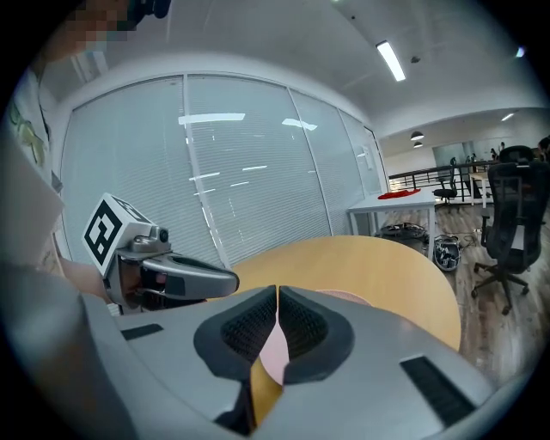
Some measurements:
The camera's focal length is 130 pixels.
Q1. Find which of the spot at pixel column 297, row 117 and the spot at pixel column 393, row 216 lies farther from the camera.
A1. The spot at pixel column 393, row 216.

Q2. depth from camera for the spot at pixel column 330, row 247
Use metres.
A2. 0.7 meters.

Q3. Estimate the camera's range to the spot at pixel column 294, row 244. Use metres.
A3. 0.9 meters.

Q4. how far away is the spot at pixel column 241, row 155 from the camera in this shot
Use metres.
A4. 0.9 meters.

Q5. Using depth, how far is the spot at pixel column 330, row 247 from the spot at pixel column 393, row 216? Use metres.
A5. 3.3 meters.

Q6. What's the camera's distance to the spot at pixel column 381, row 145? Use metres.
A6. 3.1 meters.

